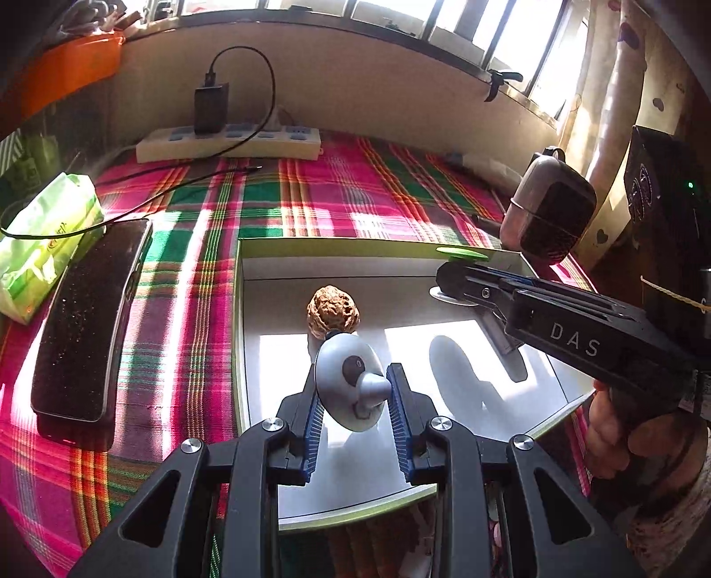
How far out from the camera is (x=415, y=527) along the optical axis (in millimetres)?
103

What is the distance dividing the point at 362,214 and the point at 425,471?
0.235 m

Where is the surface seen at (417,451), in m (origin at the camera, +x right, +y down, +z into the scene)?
(0.019, 0.044, 0.071)

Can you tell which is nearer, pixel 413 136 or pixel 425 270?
pixel 425 270

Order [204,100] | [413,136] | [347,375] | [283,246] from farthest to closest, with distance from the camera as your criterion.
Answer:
[413,136]
[204,100]
[283,246]
[347,375]

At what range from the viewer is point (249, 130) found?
290 millimetres

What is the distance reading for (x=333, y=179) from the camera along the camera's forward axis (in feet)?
0.962

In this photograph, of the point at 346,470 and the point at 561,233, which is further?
the point at 561,233

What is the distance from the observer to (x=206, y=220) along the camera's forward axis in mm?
201

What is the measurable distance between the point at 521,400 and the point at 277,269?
196mm

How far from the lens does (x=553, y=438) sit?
0.150 metres

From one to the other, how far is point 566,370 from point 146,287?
0.330 m

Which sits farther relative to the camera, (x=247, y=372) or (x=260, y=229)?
(x=260, y=229)

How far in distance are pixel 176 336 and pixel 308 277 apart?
0.314 feet

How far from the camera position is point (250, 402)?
12.4cm

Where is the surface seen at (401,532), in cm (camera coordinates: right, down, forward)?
(2.3, 11.6, 10.0)

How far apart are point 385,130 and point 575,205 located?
0.352 m

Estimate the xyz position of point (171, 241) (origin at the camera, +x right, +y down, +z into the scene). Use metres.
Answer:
(-0.145, -0.048, 0.177)

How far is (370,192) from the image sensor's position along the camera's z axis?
0.291 metres

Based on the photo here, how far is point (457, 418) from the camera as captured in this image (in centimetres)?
14.7

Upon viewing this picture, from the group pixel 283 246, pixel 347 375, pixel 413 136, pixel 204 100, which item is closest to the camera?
pixel 347 375

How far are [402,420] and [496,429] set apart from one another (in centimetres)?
11.2

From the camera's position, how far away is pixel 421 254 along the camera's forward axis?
19.5cm
